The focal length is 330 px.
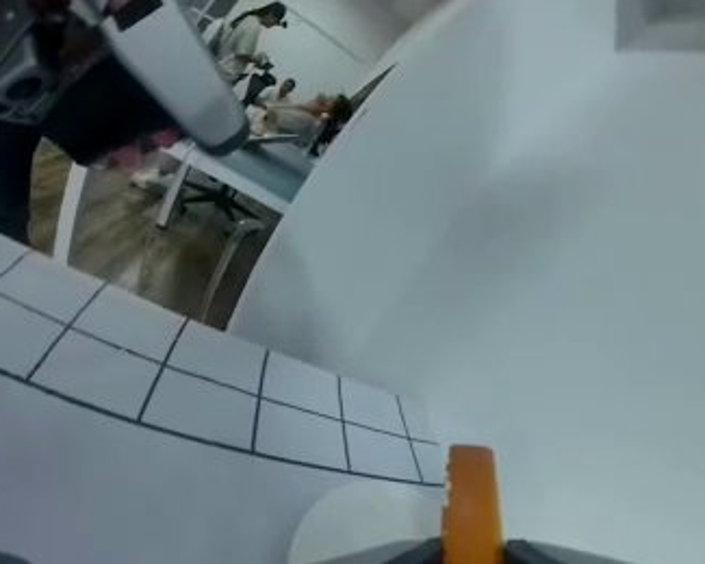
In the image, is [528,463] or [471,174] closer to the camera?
[528,463]

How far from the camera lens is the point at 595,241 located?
0.831ft

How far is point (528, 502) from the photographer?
184 mm

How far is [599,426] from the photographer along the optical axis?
167mm

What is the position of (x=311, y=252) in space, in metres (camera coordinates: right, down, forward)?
(-0.061, -0.043, 0.519)

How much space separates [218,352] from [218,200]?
106.72 inches

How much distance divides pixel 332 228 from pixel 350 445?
0.33 meters

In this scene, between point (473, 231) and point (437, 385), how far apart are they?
0.22 m

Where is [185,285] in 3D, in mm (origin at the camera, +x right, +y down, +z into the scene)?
(-998, -13, 2054)

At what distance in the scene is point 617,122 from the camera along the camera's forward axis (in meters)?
0.31

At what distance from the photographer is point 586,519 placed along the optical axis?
0.454 ft

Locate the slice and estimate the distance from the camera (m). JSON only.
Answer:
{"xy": [469, 547], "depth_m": 0.080}

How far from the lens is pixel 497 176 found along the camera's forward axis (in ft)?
1.54

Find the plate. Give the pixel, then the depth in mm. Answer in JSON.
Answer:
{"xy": [350, 519], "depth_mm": 177}

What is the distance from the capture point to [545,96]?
0.43 m

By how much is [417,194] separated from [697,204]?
0.36 m

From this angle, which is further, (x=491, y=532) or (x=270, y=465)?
(x=270, y=465)

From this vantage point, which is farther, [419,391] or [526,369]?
[419,391]

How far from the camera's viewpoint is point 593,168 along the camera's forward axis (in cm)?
30.4
